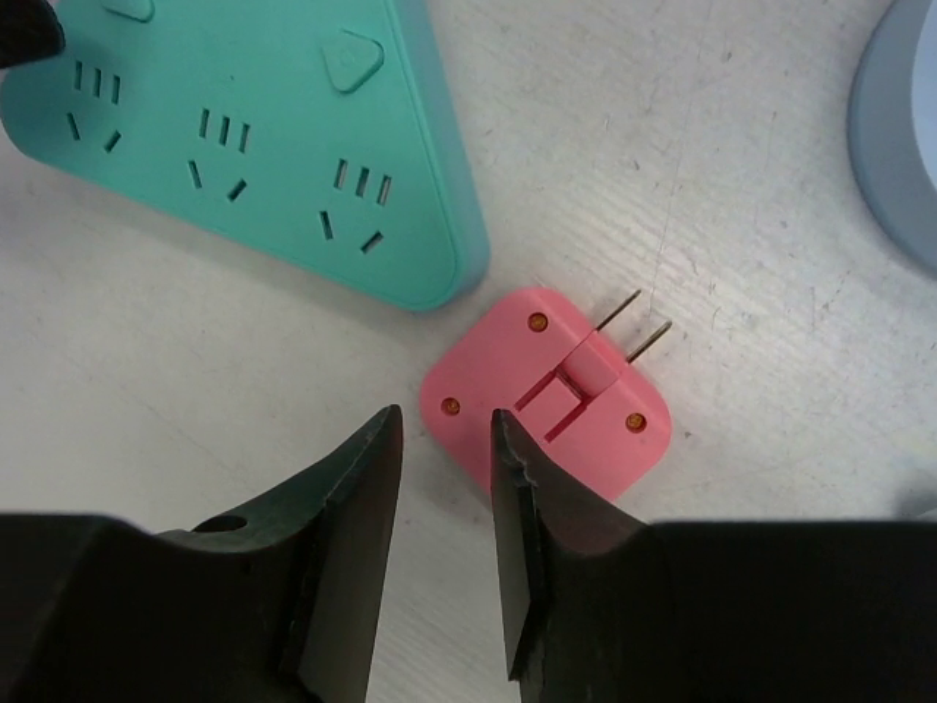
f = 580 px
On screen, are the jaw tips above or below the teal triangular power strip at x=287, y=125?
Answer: below
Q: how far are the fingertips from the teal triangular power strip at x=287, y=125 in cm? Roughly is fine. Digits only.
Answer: 9
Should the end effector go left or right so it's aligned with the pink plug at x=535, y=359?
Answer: right
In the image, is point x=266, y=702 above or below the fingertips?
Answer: below
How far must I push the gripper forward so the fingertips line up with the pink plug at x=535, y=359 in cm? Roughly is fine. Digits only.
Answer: 2
